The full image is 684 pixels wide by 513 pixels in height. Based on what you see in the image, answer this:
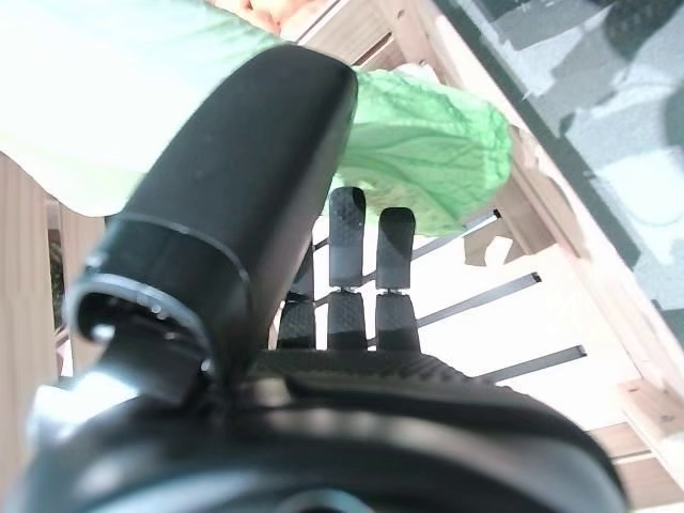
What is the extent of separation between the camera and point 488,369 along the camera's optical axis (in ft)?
1.076

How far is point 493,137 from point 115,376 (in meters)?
0.160

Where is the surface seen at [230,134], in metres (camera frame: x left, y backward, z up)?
(0.017, -0.064, 0.024)

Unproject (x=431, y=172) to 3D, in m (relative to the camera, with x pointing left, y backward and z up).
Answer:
(-0.050, -0.140, 0.037)

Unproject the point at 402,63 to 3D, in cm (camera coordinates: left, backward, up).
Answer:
(-10.3, -37.8, 22.7)

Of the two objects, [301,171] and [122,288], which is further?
[301,171]

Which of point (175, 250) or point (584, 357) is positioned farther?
point (584, 357)

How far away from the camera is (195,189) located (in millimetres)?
57

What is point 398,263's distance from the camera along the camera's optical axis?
0.436 ft

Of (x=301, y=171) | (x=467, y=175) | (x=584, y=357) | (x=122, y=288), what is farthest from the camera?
(x=584, y=357)

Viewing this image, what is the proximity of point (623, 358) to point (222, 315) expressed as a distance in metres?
0.334

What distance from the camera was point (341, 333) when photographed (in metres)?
0.127

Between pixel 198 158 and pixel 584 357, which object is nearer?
pixel 198 158

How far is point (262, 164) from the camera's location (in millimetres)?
63

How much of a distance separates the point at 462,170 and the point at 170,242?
134mm

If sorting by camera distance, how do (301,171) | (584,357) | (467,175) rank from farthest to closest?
(584,357) > (467,175) > (301,171)

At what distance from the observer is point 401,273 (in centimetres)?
13.3

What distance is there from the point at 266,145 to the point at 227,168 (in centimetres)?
1.0

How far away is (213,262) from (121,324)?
0.018 m

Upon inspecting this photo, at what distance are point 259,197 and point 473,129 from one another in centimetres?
12.3

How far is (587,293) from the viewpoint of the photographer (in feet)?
0.893

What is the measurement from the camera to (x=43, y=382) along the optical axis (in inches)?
10.65

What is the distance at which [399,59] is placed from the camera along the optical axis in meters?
0.375
